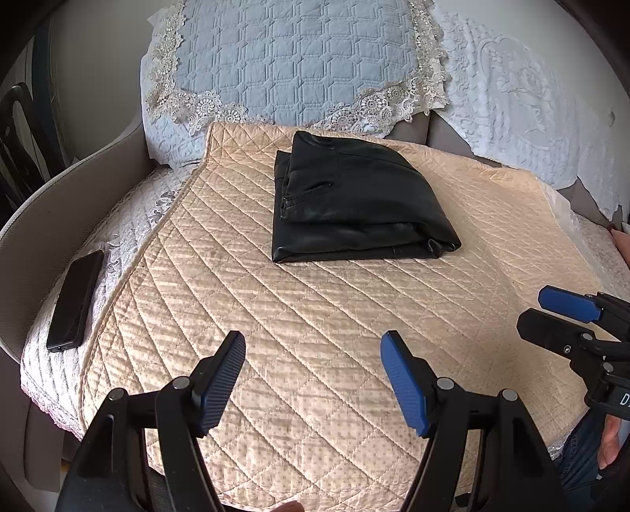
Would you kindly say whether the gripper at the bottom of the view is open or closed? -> The gripper is open.
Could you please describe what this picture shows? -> A folded black, shiny garment lies on a beige quilted cover spread over a sofa, with a dark phone to the left, light blue and white covers behind, and black gripper jaws with blue pads in the foreground.
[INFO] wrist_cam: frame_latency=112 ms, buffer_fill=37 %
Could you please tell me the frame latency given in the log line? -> The frame latency is 112 ms.
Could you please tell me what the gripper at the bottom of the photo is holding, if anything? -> Nothing at the moment.
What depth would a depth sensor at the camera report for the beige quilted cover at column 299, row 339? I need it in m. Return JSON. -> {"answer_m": 0.191}
